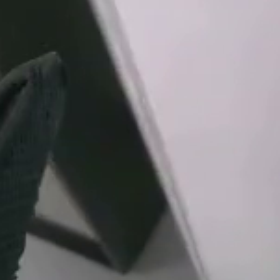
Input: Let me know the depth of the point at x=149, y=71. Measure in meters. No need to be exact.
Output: around 0.50 meters
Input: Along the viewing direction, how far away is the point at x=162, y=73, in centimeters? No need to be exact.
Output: around 49 centimeters
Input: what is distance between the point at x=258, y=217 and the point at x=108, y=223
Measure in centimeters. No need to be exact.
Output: around 39 centimeters
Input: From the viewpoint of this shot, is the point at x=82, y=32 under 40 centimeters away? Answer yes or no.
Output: no
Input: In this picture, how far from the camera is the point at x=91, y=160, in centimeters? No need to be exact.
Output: around 88 centimeters
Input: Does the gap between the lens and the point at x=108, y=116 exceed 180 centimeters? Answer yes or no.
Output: no
